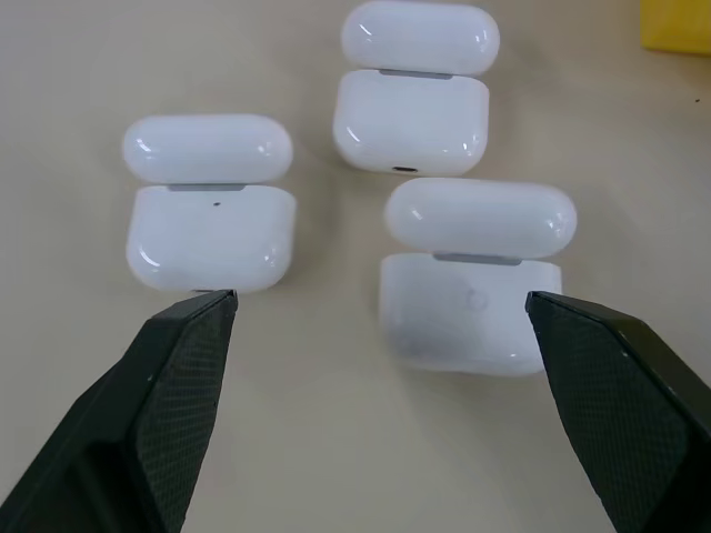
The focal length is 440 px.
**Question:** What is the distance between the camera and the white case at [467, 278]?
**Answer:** About 12.4 cm from the camera.

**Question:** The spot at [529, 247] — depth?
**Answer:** About 12.2 cm from the camera.

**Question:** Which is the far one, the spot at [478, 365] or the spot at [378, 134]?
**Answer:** The farther one is the spot at [378, 134].

